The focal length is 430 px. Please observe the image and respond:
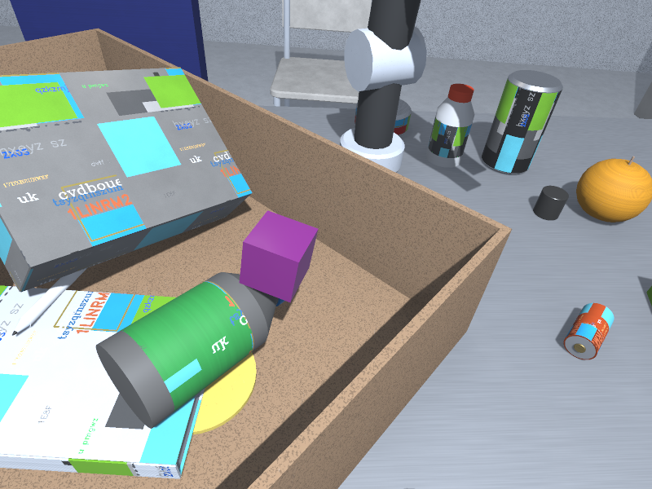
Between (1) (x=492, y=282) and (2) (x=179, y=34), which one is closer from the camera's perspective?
(1) (x=492, y=282)

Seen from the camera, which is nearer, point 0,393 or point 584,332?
point 0,393

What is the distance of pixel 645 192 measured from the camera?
0.481 m

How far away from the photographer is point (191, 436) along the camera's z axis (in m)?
0.299

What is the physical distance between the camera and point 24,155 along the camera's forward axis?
323mm

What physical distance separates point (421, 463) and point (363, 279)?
175 mm

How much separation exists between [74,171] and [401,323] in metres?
0.299

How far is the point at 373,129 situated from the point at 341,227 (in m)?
0.174

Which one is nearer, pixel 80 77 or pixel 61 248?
pixel 61 248

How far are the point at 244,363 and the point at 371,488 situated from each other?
5.13 inches

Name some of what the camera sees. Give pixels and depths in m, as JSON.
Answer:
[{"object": "can", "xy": [521, 121], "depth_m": 0.545}, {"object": "bottle", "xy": [451, 127], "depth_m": 0.565}, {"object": "pen", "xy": [46, 301], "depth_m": 0.347}, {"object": "battery", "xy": [588, 331], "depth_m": 0.366}]

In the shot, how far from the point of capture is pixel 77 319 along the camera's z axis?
13.56 inches

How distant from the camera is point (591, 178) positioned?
50.5 centimetres

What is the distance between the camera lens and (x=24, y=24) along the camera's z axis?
1890mm

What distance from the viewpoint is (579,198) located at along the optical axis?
0.522m

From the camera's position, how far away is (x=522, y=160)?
58.1 centimetres

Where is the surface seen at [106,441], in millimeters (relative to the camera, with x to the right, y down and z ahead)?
(-139, 125, 275)

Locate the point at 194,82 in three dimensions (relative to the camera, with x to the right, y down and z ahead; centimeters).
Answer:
(-14.8, -18.2, 48.7)
